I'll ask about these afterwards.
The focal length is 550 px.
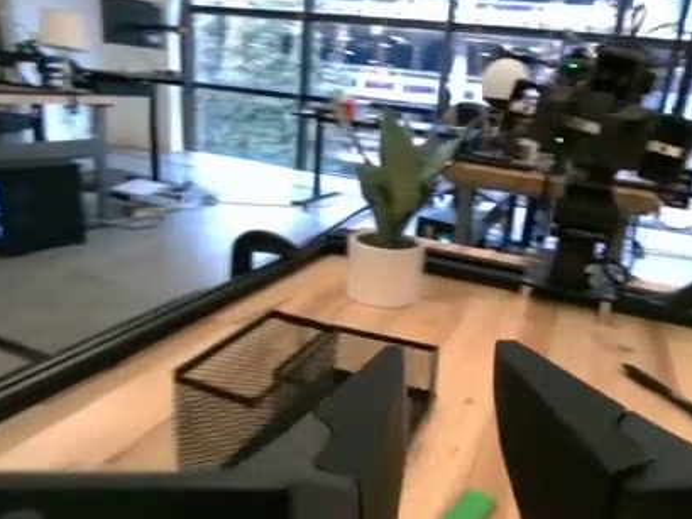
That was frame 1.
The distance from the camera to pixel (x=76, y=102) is 11.3 ft.
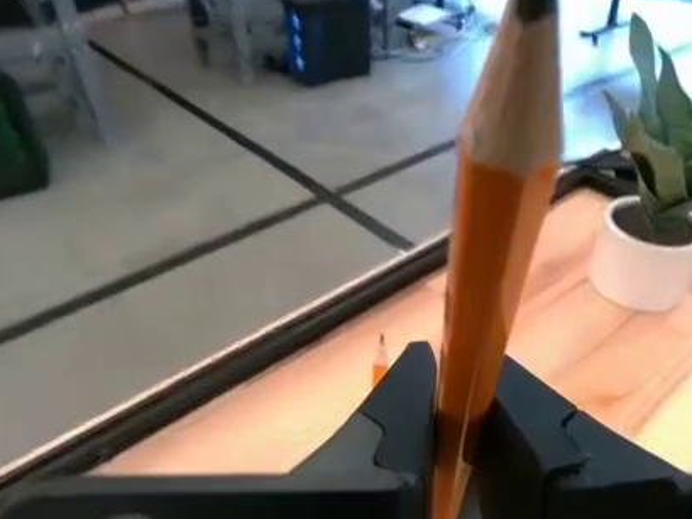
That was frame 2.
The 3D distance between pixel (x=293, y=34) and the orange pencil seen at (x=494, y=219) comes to 11.2 ft.
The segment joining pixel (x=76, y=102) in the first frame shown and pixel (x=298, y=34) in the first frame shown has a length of 5.9 ft.
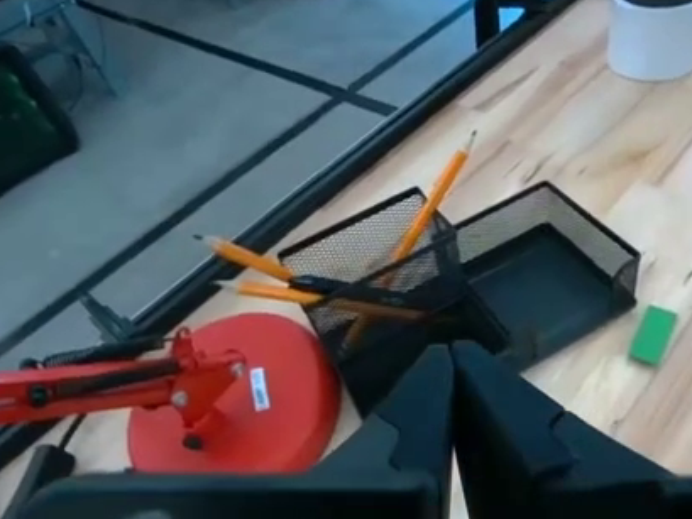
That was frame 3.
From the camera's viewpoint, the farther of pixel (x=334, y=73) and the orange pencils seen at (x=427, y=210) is pixel (x=334, y=73).
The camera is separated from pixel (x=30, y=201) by 7.9 ft.
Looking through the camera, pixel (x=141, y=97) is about 9.3 ft away.
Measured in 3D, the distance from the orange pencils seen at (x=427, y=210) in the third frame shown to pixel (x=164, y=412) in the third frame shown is 0.7 ft.
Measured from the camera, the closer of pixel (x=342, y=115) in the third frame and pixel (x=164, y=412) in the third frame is pixel (x=164, y=412) in the third frame.
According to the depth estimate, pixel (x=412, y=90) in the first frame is 13.4 ft from the camera.
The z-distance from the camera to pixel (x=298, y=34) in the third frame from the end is 14.6 ft.
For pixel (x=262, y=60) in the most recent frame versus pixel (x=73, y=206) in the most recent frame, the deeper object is pixel (x=262, y=60) in the most recent frame.
